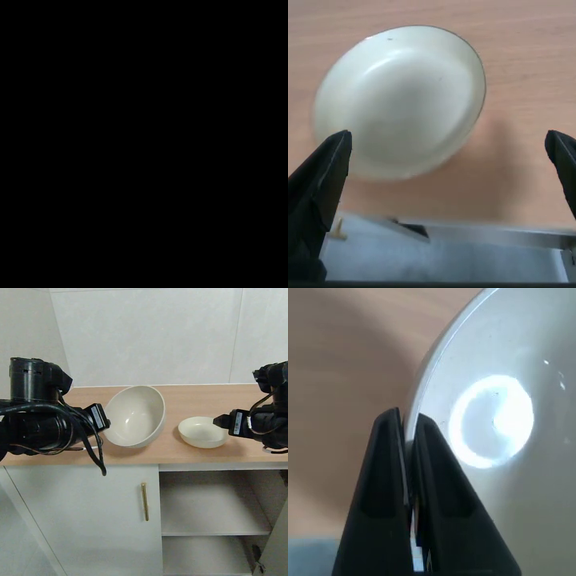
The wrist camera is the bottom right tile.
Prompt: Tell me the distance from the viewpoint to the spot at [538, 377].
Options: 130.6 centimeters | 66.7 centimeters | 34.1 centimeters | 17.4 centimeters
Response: 17.4 centimeters

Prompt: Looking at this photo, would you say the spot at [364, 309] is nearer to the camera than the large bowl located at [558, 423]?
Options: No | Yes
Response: No

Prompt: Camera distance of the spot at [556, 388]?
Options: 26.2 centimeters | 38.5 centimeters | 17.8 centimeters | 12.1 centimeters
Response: 17.8 centimeters

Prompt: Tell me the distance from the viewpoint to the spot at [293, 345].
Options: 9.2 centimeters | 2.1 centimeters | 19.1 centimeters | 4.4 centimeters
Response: 19.1 centimeters

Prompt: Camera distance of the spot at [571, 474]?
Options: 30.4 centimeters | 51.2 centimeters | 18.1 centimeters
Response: 18.1 centimeters

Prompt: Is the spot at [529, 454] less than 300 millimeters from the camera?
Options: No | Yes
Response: Yes

